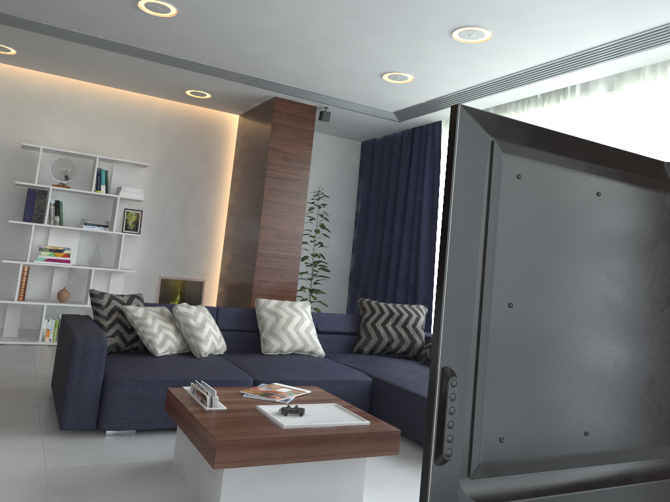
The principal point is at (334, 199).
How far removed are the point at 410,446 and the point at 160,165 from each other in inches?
159

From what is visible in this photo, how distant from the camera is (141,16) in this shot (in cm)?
396

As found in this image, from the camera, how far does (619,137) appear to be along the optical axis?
409 cm

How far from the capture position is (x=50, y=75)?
5.70 meters

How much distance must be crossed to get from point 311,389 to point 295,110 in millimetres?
3238

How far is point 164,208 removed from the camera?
6.17 metres

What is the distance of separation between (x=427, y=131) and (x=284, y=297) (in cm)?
227

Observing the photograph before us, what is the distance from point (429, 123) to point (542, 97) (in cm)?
140

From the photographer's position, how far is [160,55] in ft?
15.5

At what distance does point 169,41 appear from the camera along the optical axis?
4.38 metres

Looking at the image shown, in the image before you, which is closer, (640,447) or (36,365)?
(640,447)

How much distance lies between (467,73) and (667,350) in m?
3.54

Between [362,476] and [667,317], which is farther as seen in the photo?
[362,476]

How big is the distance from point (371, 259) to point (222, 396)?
412 cm

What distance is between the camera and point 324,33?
3.93 meters

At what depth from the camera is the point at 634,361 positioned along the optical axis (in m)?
1.09

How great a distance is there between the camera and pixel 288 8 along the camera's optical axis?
3601 millimetres

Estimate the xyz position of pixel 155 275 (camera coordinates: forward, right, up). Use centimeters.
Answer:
(609, -189, -80)

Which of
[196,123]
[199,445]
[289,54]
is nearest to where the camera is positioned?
[199,445]

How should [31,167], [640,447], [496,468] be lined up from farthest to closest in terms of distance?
[31,167], [640,447], [496,468]

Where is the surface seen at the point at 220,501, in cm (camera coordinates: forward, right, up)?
(215, -43, -113)

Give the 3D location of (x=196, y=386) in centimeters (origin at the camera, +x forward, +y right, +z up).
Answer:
(267, -64, -86)

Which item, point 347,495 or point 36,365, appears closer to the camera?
point 347,495
